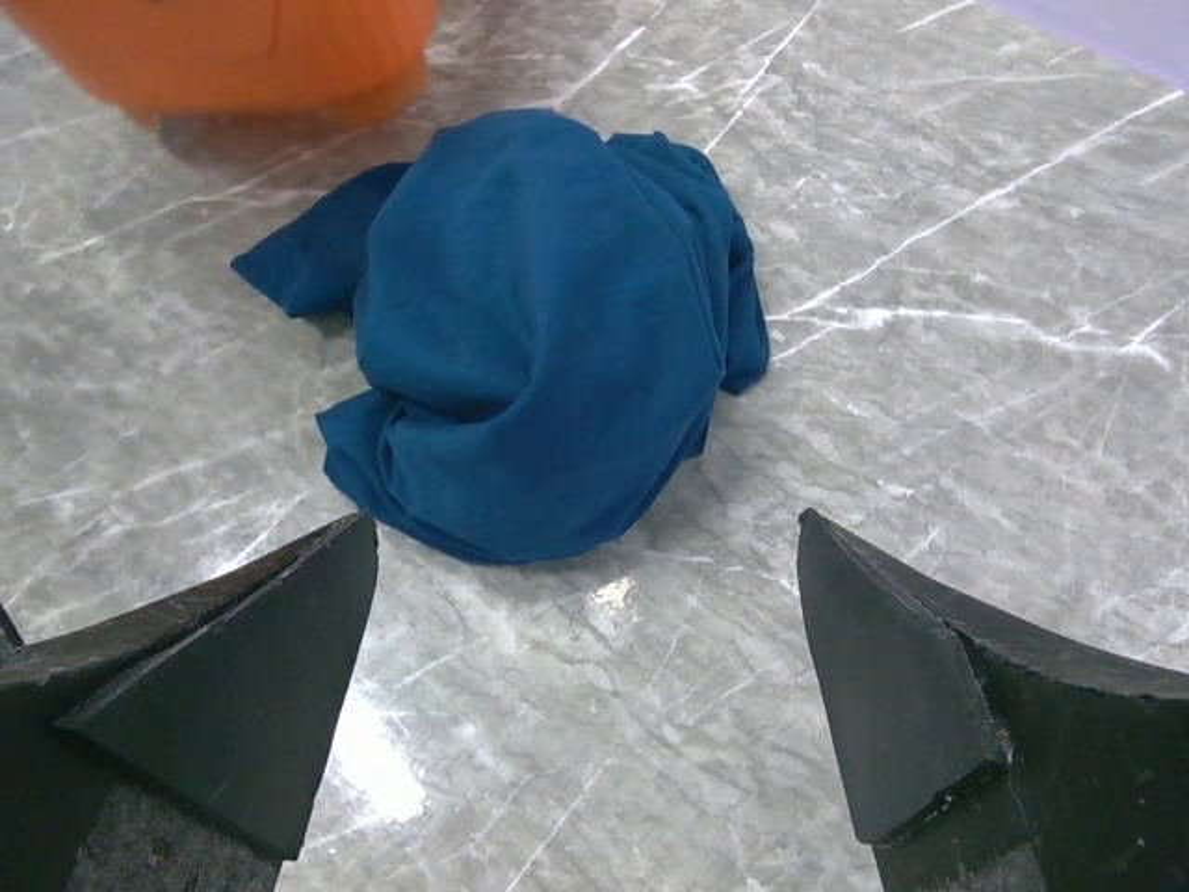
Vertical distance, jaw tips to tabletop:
0.203 m
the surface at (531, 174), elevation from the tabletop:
0.103 m
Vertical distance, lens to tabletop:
0.344 m
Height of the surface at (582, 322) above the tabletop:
0.116 m
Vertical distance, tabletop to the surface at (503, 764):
0.000 m
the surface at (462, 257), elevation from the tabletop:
0.085 m
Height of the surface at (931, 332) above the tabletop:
0.000 m
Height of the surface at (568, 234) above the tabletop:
0.114 m
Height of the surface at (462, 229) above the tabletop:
0.087 m
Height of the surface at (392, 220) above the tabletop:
0.084 m
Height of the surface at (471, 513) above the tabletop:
0.060 m
